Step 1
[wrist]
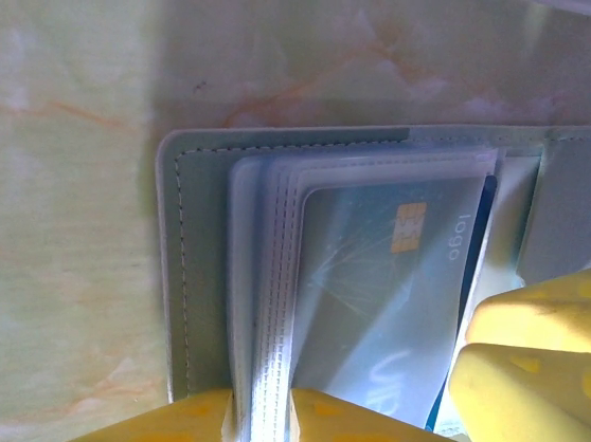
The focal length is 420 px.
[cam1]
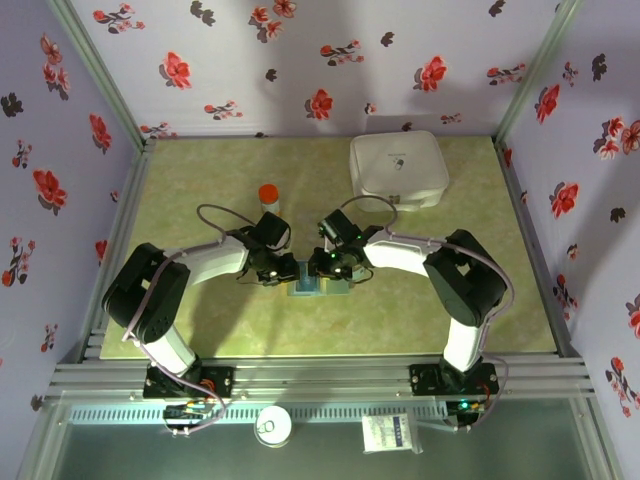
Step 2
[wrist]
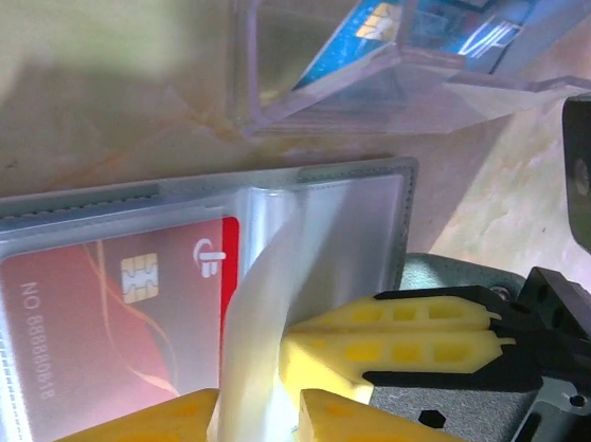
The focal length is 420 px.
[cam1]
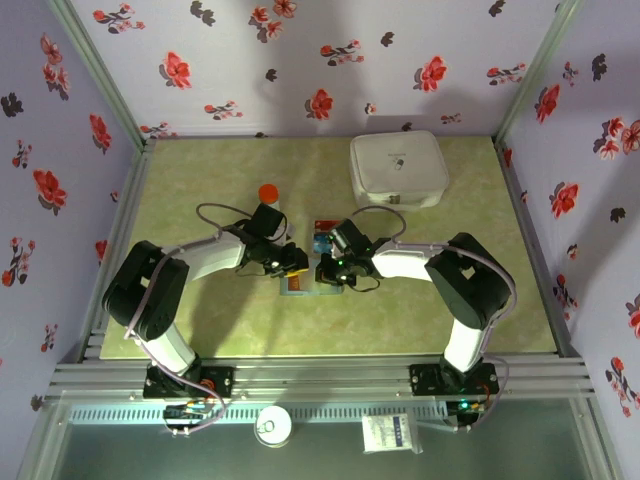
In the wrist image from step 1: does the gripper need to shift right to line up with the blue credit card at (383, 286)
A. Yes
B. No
A. Yes
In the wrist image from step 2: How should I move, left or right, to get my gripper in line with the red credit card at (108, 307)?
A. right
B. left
B. left
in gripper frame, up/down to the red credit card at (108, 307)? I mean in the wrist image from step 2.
0.7 inches up.
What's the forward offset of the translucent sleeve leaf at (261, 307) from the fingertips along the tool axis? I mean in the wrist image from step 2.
1.2 inches.
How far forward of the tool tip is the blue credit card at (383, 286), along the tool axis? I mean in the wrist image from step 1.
0.4 inches.
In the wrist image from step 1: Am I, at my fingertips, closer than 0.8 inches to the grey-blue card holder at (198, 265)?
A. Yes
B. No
B. No
